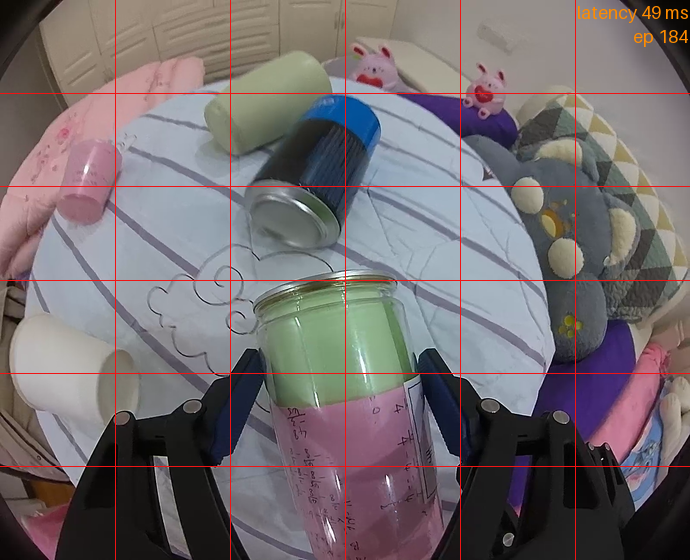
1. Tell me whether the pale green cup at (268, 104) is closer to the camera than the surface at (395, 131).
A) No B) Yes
B)
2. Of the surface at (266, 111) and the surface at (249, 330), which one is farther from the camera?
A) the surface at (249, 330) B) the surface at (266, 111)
B)
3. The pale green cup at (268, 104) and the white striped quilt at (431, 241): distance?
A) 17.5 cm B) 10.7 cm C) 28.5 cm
A)
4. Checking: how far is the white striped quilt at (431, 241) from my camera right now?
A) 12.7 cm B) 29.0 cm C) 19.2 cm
C)
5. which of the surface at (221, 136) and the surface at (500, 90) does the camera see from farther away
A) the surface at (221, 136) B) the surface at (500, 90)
B)
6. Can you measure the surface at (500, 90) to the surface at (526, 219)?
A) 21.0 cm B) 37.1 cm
B)
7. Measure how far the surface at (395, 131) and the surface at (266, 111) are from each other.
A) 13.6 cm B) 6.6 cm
A)
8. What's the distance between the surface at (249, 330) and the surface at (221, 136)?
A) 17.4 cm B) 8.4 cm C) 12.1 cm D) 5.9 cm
A)
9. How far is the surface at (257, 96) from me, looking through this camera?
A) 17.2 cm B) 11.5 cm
A)
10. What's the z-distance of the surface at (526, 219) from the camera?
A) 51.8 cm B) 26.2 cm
A)
